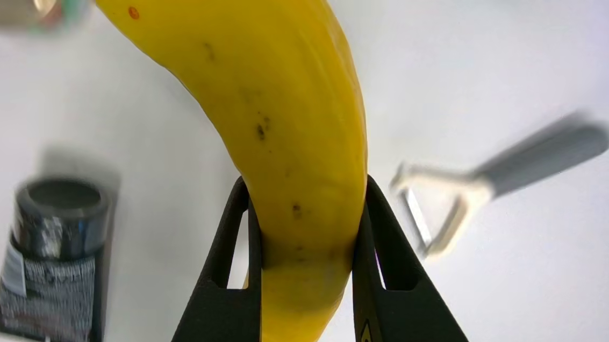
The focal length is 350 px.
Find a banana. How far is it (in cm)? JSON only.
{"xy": [257, 55], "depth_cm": 6.9}
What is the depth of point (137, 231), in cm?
24.0
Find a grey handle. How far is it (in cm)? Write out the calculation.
Pixel: (579, 143)
Edge pixels: (538, 142), (552, 174)
Apparent size = sqrt((552 - 538)^2 + (174 - 142)^2) = 35 px
Physical size: about 2.5 cm
Depth = focal length * physical size / apparent size = 350 * 2.5 / 35 = 25.0 cm
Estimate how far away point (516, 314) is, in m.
0.284
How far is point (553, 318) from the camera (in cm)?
28.8
